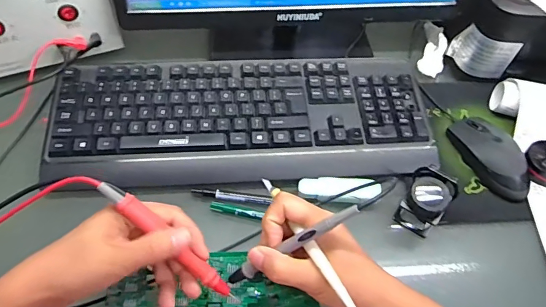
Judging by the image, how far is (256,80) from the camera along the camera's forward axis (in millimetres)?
498

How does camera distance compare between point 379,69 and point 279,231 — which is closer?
point 279,231

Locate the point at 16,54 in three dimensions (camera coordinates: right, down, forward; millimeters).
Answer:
(-308, -118, 499)

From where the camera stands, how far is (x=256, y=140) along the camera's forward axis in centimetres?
46.1

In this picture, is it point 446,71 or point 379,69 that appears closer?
point 379,69

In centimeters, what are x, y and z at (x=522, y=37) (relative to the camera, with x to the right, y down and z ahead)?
(30.8, -14.2, 51.2)

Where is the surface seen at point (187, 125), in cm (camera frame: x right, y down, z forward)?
(-9.5, -3.1, 46.3)

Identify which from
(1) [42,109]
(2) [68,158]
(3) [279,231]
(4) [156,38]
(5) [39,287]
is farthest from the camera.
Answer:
(4) [156,38]

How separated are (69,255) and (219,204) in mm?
168

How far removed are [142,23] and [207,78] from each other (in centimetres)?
10.9

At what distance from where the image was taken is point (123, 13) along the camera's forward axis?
49.7 cm

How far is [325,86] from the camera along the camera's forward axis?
0.503 meters

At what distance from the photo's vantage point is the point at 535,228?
45.0 centimetres

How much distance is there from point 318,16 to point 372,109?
0.137 m

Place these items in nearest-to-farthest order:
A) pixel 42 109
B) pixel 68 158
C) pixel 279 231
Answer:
pixel 279 231 → pixel 68 158 → pixel 42 109

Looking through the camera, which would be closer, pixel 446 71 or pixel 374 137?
pixel 374 137

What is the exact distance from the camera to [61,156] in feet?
1.438

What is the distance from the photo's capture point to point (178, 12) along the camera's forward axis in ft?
1.654

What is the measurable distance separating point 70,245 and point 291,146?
24.6 cm

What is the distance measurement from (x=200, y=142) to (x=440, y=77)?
1.171 feet

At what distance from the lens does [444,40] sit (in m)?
0.580

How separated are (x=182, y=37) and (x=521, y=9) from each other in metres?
0.429

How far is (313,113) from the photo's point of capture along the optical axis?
1.584ft
